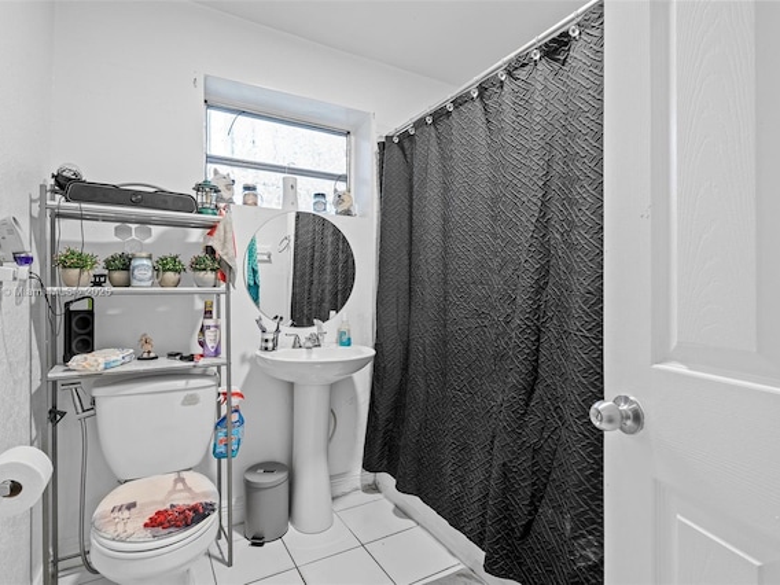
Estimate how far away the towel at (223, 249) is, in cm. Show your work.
Edges: (221, 207), (232, 284)
Physical size: about 33.6 cm
Apparent size = sqrt((232 - 221)^2 + (284 - 207)^2) = 78 px
Focal length: about 400 px
Depth = focal length * physical size / apparent size = 400 * 33.6 / 78 = 172.3 cm
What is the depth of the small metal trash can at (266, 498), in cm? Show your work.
Edges: (266, 461), (266, 542)
Physical size: about 37.9 cm
Apparent size = 542 - 461 = 81 px
Depth = focal length * physical size / apparent size = 400 * 37.9 / 81 = 187.2 cm
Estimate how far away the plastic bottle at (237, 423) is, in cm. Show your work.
Edges: (237, 390), (236, 456)
Physical size: about 30.0 cm
Apparent size = sqrt((237 - 236)^2 + (456 - 390)^2) = 66 px
Depth = focal length * physical size / apparent size = 400 * 30.0 / 66 = 181.8 cm
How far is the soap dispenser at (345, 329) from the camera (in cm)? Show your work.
Edges: (345, 315), (345, 347)
Physical size: about 17.5 cm
Apparent size = 347 - 315 = 32 px
Depth = focal length * physical size / apparent size = 400 * 17.5 / 32 = 218.8 cm
